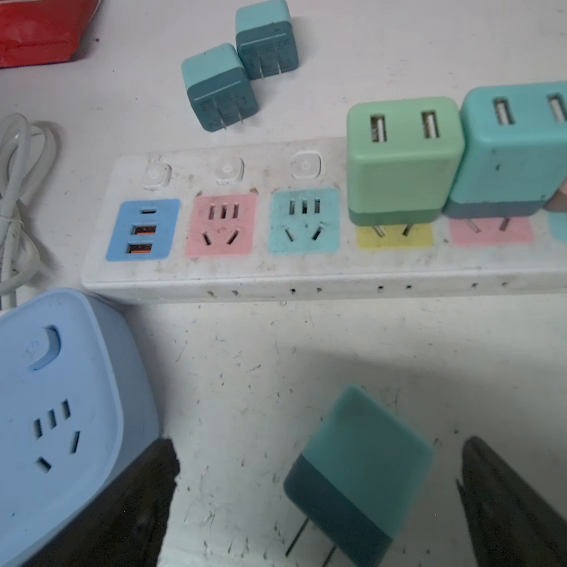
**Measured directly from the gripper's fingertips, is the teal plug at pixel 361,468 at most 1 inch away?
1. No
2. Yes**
1. No

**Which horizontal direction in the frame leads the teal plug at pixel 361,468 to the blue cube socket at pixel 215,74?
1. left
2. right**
1. left

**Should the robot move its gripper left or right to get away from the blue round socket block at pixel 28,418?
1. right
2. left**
1. right

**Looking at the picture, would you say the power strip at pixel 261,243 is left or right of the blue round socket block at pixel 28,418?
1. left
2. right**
2. right

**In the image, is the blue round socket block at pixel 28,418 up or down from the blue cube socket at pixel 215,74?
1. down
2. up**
1. down

